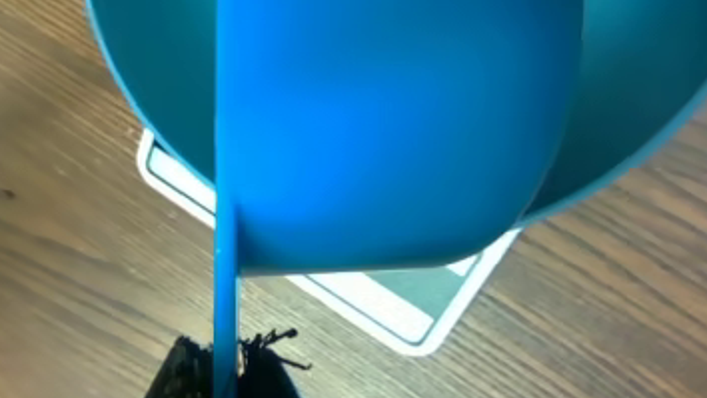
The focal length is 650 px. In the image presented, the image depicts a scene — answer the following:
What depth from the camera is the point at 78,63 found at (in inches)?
11.69

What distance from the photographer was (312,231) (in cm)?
8.9

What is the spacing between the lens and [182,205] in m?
0.284

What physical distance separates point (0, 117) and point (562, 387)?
0.970ft

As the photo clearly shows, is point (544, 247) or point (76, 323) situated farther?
point (76, 323)

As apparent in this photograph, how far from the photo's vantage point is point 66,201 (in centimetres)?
32.2

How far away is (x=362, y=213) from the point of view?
0.295ft

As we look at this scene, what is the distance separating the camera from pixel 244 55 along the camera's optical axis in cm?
8.0

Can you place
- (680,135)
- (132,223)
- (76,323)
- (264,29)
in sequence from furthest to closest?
(76,323) > (132,223) > (680,135) > (264,29)

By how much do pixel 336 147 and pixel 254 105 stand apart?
12 mm

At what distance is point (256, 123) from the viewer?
0.082m

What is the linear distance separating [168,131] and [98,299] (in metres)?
0.189

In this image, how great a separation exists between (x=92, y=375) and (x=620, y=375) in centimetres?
25.6

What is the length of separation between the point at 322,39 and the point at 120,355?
0.300 metres

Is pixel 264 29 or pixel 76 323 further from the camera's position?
pixel 76 323

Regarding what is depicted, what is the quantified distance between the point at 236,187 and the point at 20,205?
301mm

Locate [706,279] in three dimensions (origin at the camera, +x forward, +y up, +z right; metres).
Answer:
(0.247, -0.026, 0.118)

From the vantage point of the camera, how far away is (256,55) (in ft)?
0.264

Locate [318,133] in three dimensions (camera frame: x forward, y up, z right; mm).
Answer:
(85, 9, -5)

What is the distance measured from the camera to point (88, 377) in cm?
35.0

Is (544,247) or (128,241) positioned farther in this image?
(128,241)

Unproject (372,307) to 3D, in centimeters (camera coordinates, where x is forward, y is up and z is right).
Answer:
(26.8, -4.3, 0.6)

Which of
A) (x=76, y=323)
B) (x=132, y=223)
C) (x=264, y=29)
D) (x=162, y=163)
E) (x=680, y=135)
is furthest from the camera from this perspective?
(x=76, y=323)
